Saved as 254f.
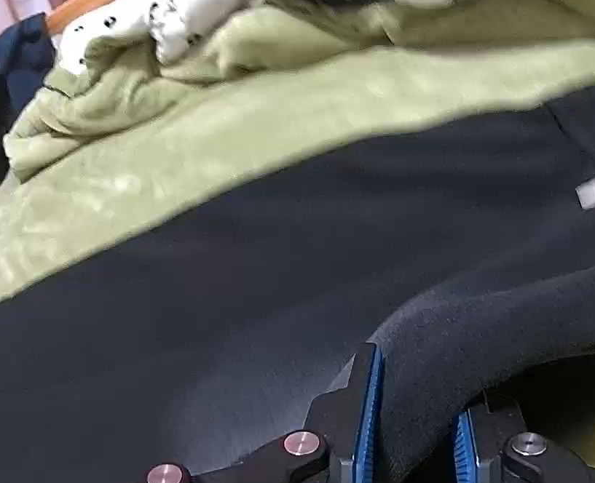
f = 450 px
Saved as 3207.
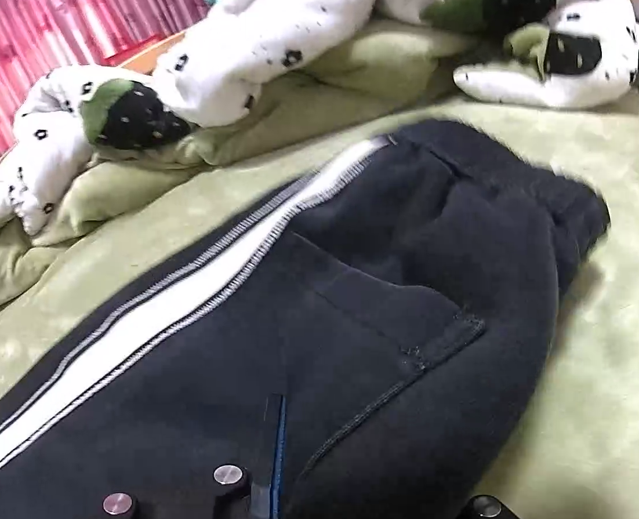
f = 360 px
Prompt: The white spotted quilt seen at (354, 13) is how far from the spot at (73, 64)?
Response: The distance is about 195.7 centimetres.

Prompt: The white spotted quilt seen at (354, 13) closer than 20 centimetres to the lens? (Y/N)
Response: N

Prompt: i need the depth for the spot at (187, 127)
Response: Approximately 45.7 centimetres.

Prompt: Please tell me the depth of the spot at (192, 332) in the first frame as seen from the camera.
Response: It's about 27.5 centimetres away.

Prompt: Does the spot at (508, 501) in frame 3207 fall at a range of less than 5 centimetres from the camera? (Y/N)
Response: N

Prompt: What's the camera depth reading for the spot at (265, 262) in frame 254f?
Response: 29.4 centimetres or so.

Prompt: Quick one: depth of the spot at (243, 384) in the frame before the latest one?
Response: About 22.8 centimetres from the camera.

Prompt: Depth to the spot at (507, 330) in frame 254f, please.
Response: About 9.4 centimetres.

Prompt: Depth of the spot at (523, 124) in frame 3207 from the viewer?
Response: I'd estimate 31.5 centimetres.

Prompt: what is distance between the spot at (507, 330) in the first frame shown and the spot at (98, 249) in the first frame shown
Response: approx 38.3 centimetres

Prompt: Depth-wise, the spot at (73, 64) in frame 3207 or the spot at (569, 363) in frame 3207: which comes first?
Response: It's the spot at (569, 363) in frame 3207.

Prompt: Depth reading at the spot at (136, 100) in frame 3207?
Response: Roughly 43.2 centimetres from the viewpoint.

